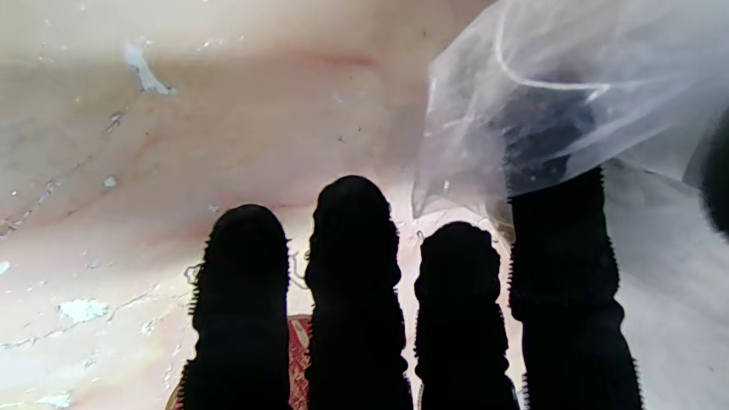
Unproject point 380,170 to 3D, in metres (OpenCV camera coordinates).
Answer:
(0.010, -0.018, 0.243)

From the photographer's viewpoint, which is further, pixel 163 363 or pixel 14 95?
pixel 163 363

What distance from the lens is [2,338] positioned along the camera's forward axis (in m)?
0.18

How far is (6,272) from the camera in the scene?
0.17m

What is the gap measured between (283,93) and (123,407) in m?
0.16

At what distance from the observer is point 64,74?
153 millimetres

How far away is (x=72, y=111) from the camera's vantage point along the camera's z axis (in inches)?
6.27

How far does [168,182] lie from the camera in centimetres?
18.6

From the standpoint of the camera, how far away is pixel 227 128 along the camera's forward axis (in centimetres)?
18.7

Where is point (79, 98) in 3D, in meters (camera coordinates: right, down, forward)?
(-0.087, -0.033, 0.158)

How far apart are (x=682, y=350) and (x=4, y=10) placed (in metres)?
0.72

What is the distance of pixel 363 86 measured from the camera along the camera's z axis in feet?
0.69

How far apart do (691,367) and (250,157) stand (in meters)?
0.65

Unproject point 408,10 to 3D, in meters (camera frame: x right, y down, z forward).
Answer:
(0.020, -0.084, 0.201)

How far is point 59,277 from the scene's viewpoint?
0.18 m

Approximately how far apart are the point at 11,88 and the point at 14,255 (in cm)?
5.8

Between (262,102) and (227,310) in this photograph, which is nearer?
(227,310)

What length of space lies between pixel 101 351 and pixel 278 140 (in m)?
0.11

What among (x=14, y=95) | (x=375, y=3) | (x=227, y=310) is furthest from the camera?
(x=375, y=3)

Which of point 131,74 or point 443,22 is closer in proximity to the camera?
point 131,74

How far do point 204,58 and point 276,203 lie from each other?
7.1cm

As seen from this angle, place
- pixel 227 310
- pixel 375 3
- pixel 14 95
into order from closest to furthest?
pixel 227 310, pixel 14 95, pixel 375 3

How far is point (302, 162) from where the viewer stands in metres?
0.21
